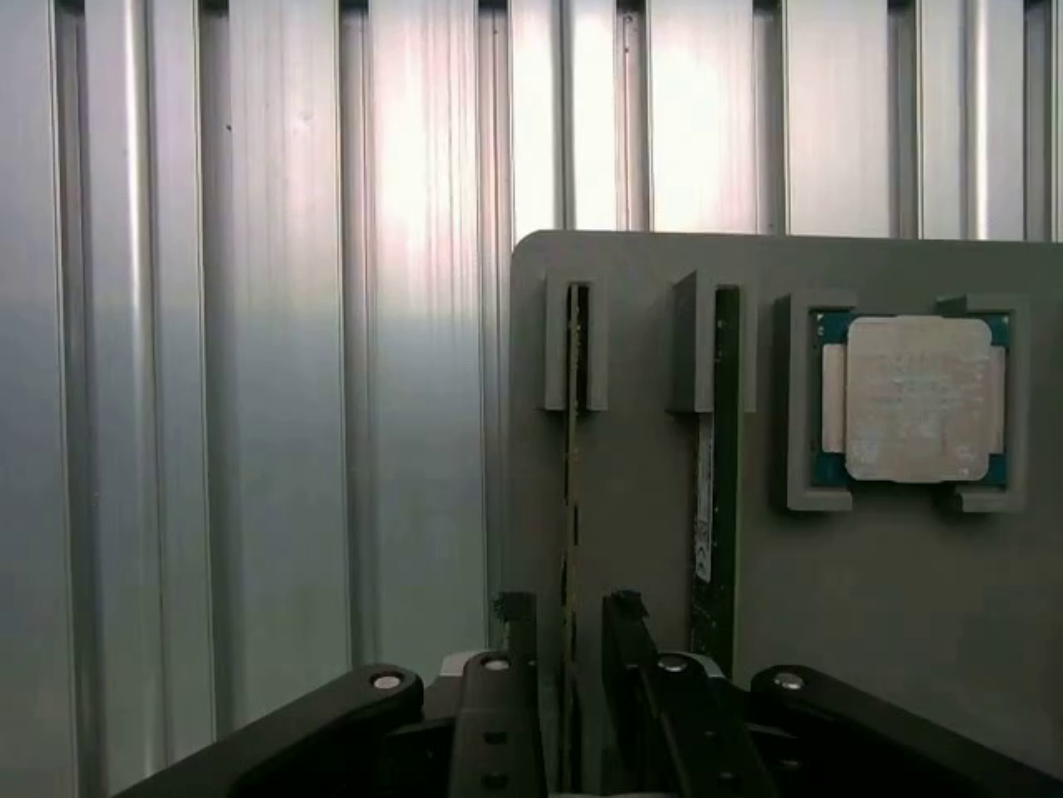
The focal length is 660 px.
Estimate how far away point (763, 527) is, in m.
0.18
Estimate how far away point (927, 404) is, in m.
0.17
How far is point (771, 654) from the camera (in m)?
0.18
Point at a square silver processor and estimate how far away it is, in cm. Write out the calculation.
Location: (917, 369)
Opposite edges: (919, 316), (919, 481)
Span in the image = 481 - 316 = 165 px
Real span ≈ 4.3 cm
Depth = focal length · real span / span in the image = 660 · 4.3 / 165 = 17.2 cm
